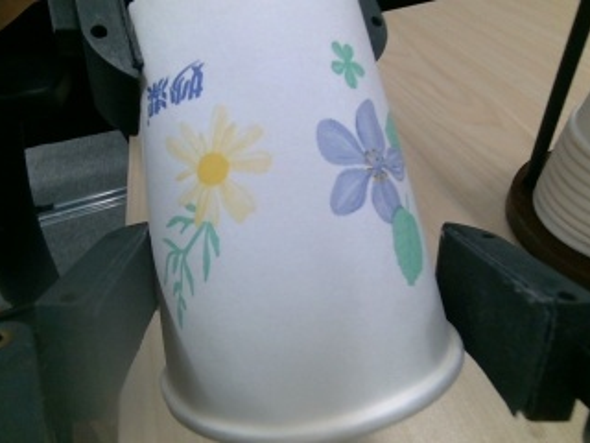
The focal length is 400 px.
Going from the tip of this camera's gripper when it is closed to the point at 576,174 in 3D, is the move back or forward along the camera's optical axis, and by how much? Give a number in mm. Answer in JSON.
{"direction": "forward", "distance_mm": 63}

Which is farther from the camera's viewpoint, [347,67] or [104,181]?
[104,181]

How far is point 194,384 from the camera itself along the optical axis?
0.071 metres

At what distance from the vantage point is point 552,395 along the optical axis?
66mm

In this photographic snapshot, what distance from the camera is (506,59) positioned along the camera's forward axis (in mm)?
343

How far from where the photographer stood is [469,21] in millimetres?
404

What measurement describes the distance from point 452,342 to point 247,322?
37mm

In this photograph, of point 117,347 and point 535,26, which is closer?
point 117,347

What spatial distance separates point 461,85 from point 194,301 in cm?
31.2

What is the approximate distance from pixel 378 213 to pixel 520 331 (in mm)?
29

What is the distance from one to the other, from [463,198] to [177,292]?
19.8cm

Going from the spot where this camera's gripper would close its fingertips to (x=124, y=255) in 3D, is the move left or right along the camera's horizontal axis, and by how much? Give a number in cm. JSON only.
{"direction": "left", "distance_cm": 3.1}

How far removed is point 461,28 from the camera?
0.395 metres

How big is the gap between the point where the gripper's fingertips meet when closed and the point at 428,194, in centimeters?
14.7

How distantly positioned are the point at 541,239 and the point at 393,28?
298mm

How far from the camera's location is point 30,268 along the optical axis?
1.343ft

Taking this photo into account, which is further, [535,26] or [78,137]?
[78,137]

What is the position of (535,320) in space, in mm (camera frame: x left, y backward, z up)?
(-37, -64, -15)

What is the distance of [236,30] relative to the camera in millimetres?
68

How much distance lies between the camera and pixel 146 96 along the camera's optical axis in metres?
0.075

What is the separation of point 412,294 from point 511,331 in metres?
0.017

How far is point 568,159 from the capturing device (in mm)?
179

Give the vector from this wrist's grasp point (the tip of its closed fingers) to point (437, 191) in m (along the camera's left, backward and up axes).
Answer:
(-0.082, -0.125, 0.026)

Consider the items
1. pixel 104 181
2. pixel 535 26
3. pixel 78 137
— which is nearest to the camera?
pixel 535 26

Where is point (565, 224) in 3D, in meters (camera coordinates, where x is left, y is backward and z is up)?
(-0.119, -0.187, -0.001)

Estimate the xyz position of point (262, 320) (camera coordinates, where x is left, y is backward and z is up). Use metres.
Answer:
(0.005, -0.065, -0.016)

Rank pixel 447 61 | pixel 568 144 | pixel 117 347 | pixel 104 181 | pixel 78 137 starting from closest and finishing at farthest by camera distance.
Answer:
pixel 117 347, pixel 568 144, pixel 447 61, pixel 104 181, pixel 78 137
